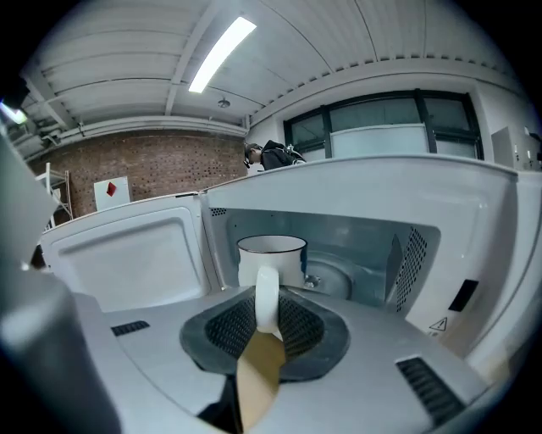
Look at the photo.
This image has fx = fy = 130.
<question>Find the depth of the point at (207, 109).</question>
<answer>207.3 cm</answer>
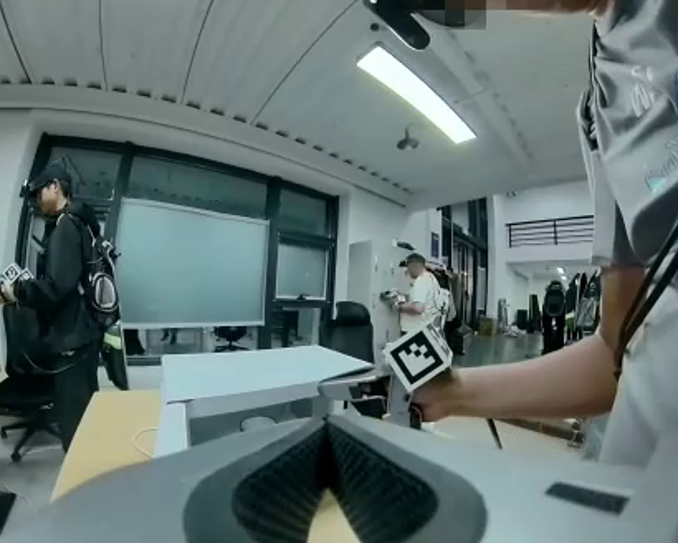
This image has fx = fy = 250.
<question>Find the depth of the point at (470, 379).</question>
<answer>28.7 cm</answer>
